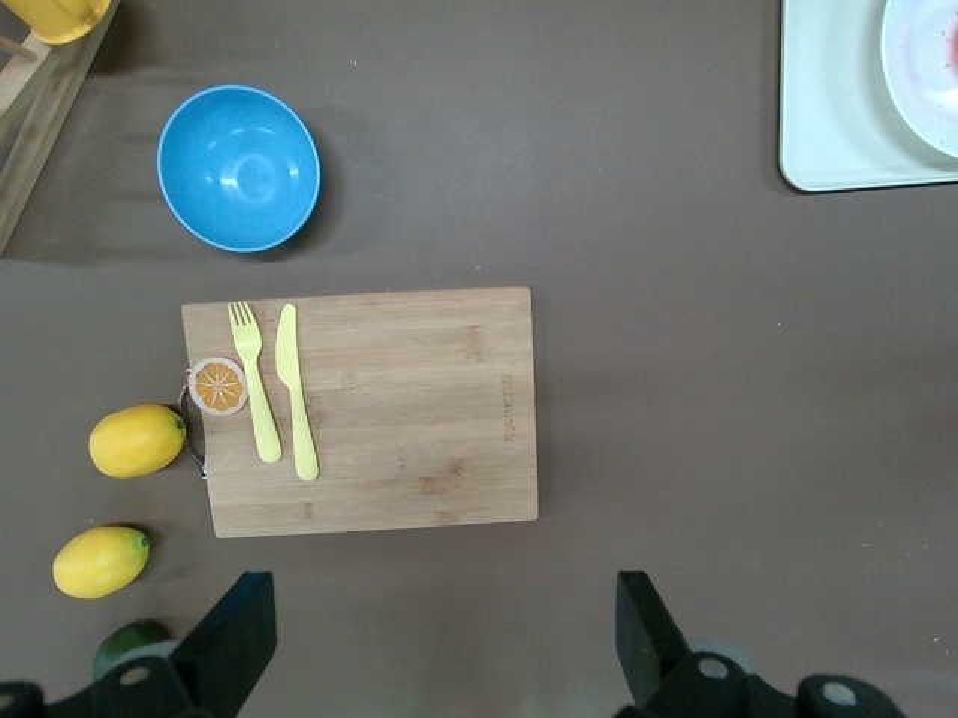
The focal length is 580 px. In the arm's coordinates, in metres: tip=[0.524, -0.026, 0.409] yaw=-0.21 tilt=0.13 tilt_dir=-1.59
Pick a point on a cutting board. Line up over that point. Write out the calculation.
Cutting board: at (421, 382)
Going straight down, the gripper lands at: (462, 340)
Gap right in the image ≈ -0.041 m
Gap up in the image ≈ -0.041 m
Image right, in the arm's axes = (cos(yaw), sin(yaw)) = (cos(-0.21), sin(-0.21)) = (0.978, -0.208)
Image up, in the arm's axes = (-sin(yaw), cos(yaw)) = (0.208, 0.978)
Move = gap right * image right + gap up * image up = -0.041 * (0.978, -0.208) + (-0.041) * (0.208, 0.978) = (-0.049, -0.032) m
Target = tip + move = (0.524, -0.026) + (-0.049, -0.032) = (0.475, -0.058) m
Length of the move = sqrt((-0.049)^2 + (-0.032)^2) = 0.059 m
Lined up already (within 0.02 m)? 0.059 >= 0.02, so no
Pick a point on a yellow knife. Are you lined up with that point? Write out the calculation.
Yellow knife: at (288, 344)
Going straight down, the gripper lands at: (462, 340)
Gap right in the image ≈ -0.167 m
Gap up in the image ≈ 0.000 m
Image right, in the arm's axes = (cos(yaw), sin(yaw)) = (cos(-0.21), sin(-0.21)) = (0.978, -0.208)
Image up, in the arm's axes = (-sin(yaw), cos(yaw)) = (0.208, 0.978)
Move = gap right * image right + gap up * image up = -0.167 * (0.978, -0.208) + 0.000 * (0.208, 0.978) = (-0.163, 0.035) m
Target = tip + move = (0.524, -0.026) + (-0.163, 0.035) = (0.361, 0.009) m
Length of the move = sqrt((-0.163)^2 + 0.035^2) = 0.167 m
Lined up (within 0.02 m)? 0.167 >= 0.02, so no
